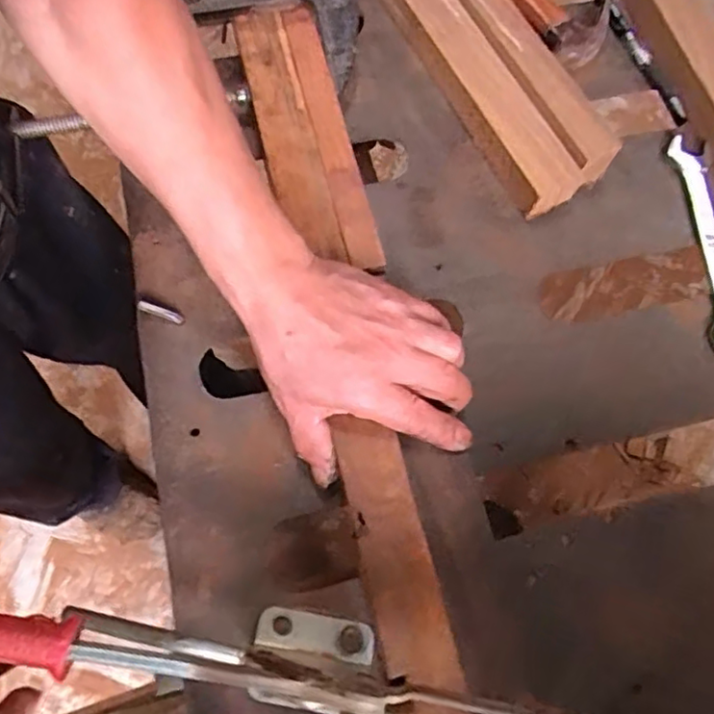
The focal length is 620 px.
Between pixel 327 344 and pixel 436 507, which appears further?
pixel 436 507

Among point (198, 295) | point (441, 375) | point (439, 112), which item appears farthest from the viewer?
point (439, 112)

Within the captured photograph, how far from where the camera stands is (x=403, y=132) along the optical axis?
498 millimetres

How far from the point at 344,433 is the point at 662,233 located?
303 mm

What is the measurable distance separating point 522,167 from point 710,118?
0.17m

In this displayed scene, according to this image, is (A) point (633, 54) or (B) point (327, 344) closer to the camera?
(B) point (327, 344)

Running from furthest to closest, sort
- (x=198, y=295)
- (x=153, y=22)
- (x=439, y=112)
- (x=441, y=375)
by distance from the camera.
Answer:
(x=439, y=112) > (x=198, y=295) > (x=441, y=375) > (x=153, y=22)

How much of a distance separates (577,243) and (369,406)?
22.6cm

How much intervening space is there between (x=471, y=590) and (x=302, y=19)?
0.43 m

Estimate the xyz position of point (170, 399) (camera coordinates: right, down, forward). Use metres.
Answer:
(-0.127, 0.029, 0.423)

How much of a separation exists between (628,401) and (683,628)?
0.14m

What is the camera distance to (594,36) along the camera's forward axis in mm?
507

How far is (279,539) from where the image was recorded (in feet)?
1.32

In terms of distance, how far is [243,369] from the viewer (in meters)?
0.43

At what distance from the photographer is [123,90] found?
0.991 feet

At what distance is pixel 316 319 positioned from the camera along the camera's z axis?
1.170ft

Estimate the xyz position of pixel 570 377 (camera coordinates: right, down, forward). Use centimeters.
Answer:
(14.9, 1.4, 45.0)

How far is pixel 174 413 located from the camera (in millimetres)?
421

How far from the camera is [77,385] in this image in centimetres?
122.7

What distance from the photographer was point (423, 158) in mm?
496

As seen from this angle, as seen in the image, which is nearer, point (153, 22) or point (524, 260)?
point (153, 22)

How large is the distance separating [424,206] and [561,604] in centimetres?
29.1

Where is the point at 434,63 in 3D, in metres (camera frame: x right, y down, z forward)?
(0.063, -0.240, 0.497)
